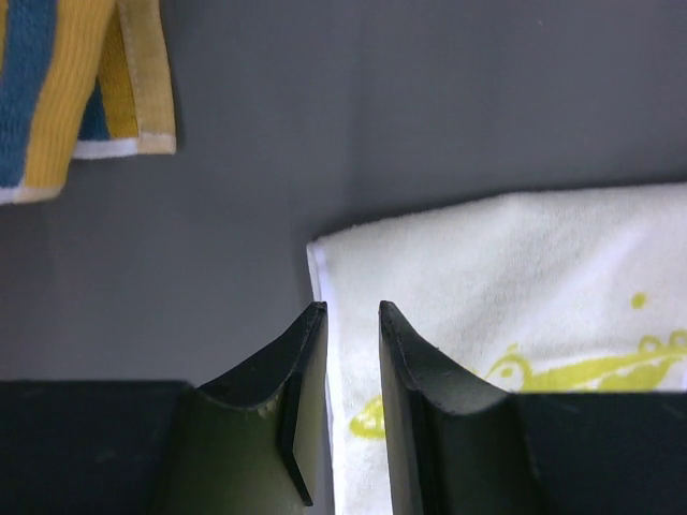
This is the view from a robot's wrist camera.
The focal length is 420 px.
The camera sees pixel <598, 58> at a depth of 0.200 m.
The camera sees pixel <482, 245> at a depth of 0.208 m.
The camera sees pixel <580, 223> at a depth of 0.215 m.
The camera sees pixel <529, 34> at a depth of 0.189 m.
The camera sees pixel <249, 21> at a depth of 0.164 m.
